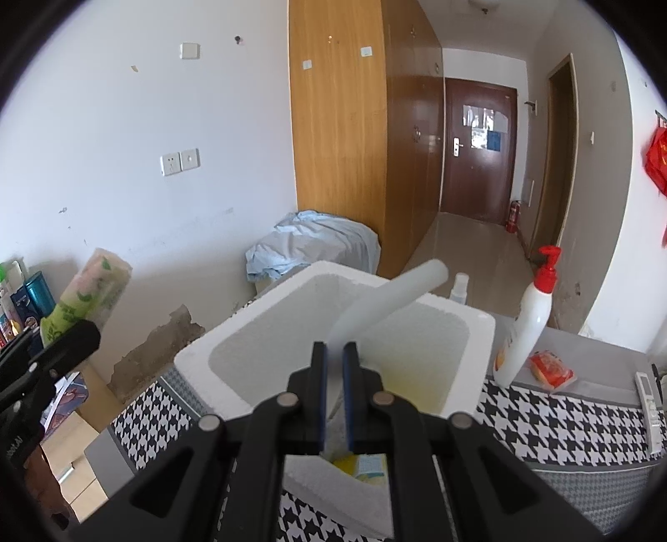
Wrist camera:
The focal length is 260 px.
Figure out whether the spot at pixel (384, 73) or the spot at pixel (461, 342) is nearer the camera. Answer: The spot at pixel (461, 342)
Figure out whether the spot at pixel (306, 390) or the spot at pixel (244, 197) is nearer the camera. Answer: The spot at pixel (306, 390)
Figure out whether the spot at pixel (440, 430) or the spot at pixel (270, 234) is nearer the camera. Answer: The spot at pixel (440, 430)
